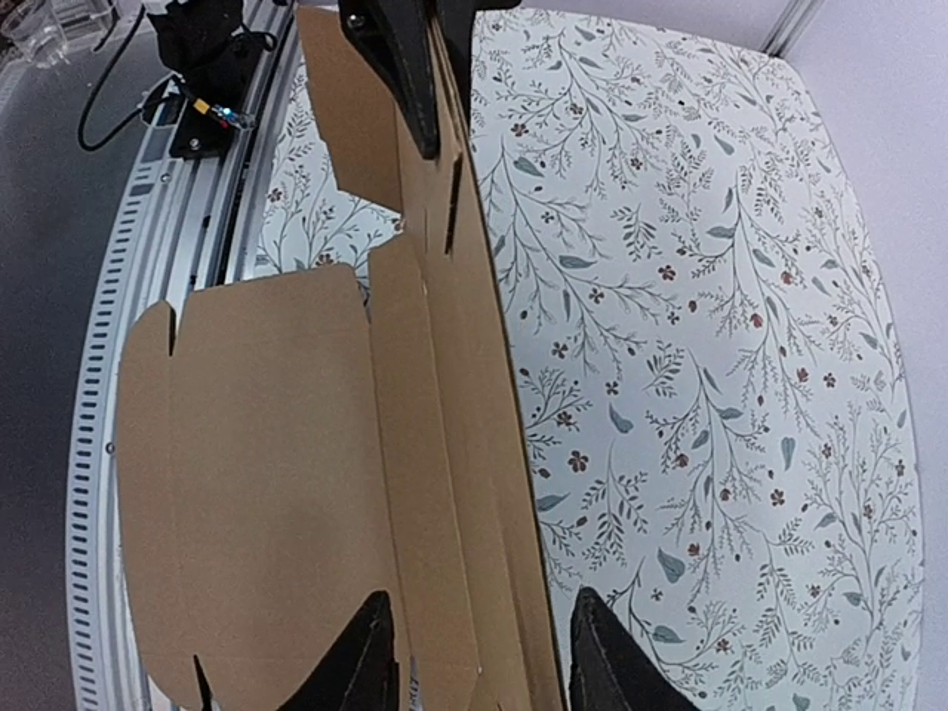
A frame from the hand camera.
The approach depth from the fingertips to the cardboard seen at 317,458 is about 23.0 cm.
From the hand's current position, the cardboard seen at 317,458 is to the left.
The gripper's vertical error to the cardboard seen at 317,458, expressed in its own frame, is 13.3 cm down.
